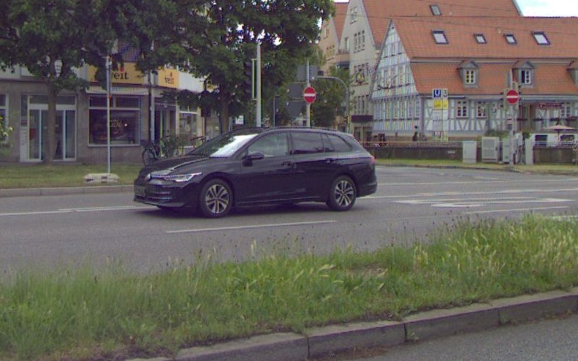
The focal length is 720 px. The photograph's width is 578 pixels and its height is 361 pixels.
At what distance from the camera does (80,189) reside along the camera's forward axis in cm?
1518

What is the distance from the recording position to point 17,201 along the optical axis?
12.6m

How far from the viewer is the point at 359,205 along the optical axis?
13276mm

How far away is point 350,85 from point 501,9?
17381 mm

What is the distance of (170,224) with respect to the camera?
33.3 feet

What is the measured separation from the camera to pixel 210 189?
1176 centimetres

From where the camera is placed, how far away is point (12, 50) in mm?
24951

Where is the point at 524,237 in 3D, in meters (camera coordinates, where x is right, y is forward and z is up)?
(2.10, 7.26, -0.49)

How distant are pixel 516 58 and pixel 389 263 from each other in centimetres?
5908

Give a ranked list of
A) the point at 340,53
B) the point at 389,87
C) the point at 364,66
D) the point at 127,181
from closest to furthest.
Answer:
the point at 127,181 → the point at 389,87 → the point at 364,66 → the point at 340,53

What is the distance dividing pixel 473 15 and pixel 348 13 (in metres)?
16.5

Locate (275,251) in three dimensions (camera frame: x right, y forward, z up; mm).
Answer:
(-142, 6550, -600)

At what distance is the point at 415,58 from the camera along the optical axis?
2425 inches

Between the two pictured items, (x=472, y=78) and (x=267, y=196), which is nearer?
(x=267, y=196)

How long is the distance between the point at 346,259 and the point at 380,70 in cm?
6237

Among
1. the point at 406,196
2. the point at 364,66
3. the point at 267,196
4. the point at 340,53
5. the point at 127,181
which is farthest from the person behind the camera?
the point at 340,53

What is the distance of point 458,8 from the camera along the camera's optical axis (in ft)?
219

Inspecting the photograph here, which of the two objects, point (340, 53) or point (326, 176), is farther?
point (340, 53)

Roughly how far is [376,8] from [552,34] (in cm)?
1713

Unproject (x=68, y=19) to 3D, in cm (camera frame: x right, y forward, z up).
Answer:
(-729, 2283, 513)

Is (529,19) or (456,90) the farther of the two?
(529,19)

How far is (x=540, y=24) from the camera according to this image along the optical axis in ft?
219

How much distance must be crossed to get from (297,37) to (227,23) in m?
3.42
